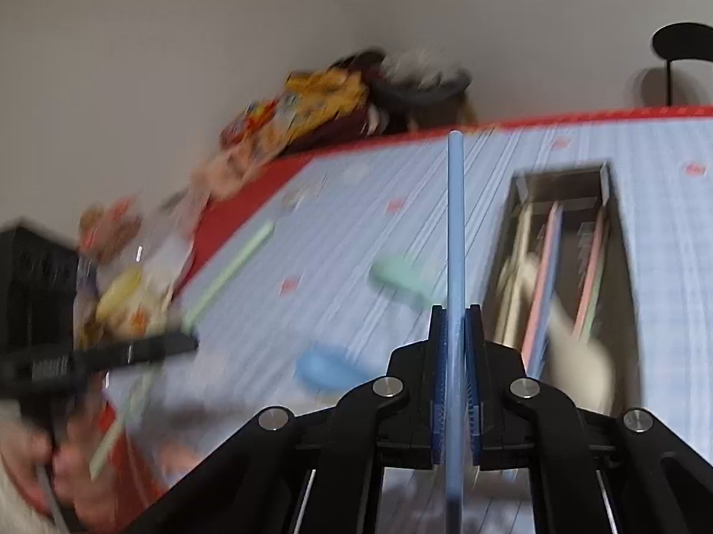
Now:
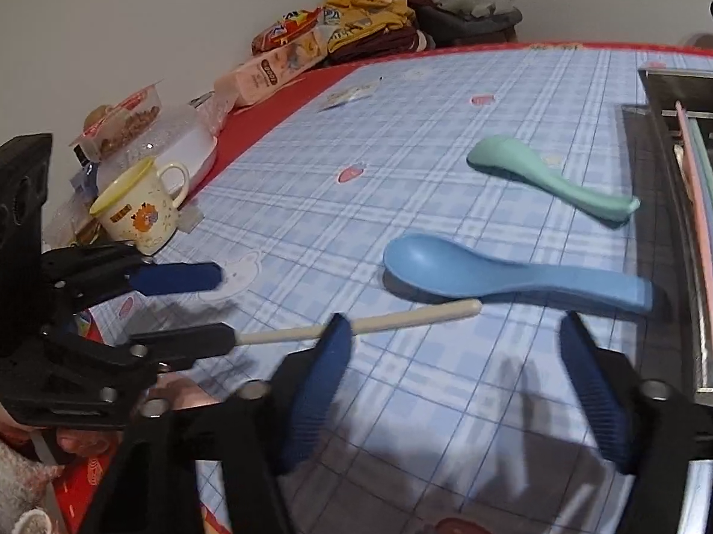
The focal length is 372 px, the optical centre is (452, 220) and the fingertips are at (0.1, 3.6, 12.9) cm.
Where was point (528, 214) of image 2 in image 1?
[399, 329]
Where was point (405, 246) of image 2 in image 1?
[311, 357]
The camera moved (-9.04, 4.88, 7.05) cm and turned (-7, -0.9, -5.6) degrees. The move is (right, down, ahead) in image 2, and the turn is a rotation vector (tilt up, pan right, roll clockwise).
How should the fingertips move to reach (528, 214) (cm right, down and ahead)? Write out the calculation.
Match in image 1: (399, 329)
Lens distortion: small
Corrected for the turn = (399, 329) rotated by (7, 0.9, 5.6) degrees = (398, 276)
Disparity in x = 398 - 528 = -130 px
Pixels from centre = 398 - 452 = -54 px
Depth = (focal length * move right - pixels from centre * move ahead) / disparity = (372 * (-9.04) - (-54) * 7.05) / (-130) = (-3362.88 - (-380.7)) / (-130) = -2982.18 / (-130) = 22.9 cm
Right of the camera = (x - centre x) * depth / focal length = (528 - 452) * 22.9 / 372 = 4.7 cm
Down from the camera = (y - centre y) * depth / focal length = (214 - 220) * 22.9 / 372 = -0.4 cm
From the fingertips = (right, down, depth) - fingertips = (4.7, -0.4, 22.9) - (0.1, 3.6, 12.9) = (4.6, -4.0, 10.0) cm
Between the fingers? no
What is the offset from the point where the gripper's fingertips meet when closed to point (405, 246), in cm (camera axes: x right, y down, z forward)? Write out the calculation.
Match in image 1: (311, 357)
Lens distortion: too large to triangulate
Depth ≈ 19.8 cm
Right of the camera = (x - centre x) * depth / focal length = (405 - 452) * 19.8 / 372 = -2.5 cm
Down from the camera = (y - centre y) * depth / focal length = (246 - 220) * 19.8 / 372 = 1.4 cm
From the fingertips = (right, down, depth) - fingertips = (-2.5, 1.4, 19.8) - (0.1, 3.6, 12.9) = (-2.6, -2.2, 6.9) cm
Between the fingers? no
